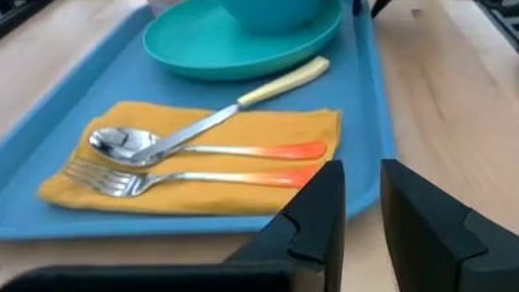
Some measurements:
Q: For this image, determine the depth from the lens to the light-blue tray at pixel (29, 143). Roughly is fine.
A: 37 cm
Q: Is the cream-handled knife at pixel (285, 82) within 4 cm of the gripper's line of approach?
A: no
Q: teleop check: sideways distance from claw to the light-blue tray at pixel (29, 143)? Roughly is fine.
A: left by 28 cm
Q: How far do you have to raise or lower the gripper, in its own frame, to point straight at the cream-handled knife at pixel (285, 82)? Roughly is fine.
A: down by 7 cm
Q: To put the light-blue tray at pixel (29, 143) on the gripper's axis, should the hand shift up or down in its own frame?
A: down
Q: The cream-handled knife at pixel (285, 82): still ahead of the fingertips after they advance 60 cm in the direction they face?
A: no
